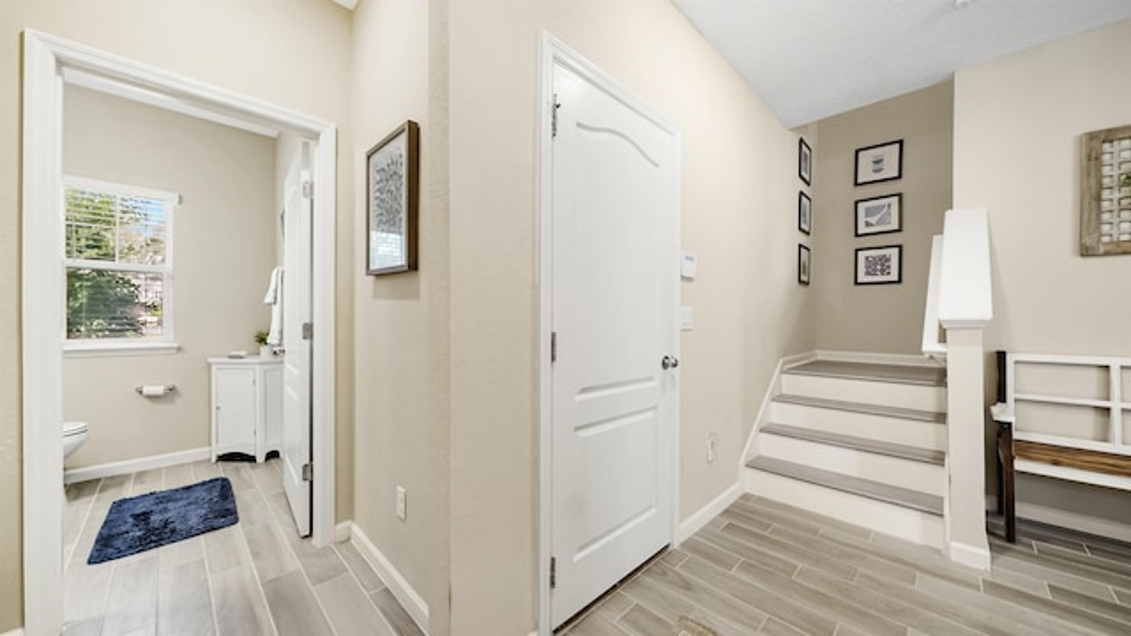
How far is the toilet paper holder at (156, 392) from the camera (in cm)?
311.5
